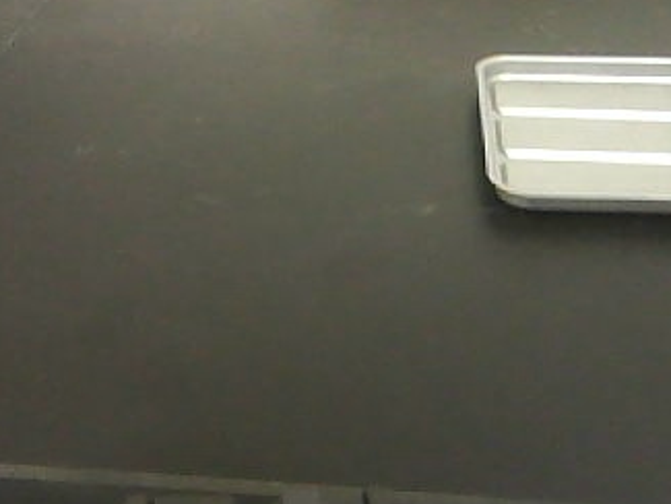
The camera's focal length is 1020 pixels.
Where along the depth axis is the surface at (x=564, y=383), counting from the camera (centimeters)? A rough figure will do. About 35 cm
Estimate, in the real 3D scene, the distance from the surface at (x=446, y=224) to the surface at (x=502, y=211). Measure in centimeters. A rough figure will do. About 3 cm
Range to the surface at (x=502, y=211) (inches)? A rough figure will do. About 17 in
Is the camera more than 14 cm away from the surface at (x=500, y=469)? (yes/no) Yes
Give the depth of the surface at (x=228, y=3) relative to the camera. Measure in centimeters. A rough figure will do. About 66 cm
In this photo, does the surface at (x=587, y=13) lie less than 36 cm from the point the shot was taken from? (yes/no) No
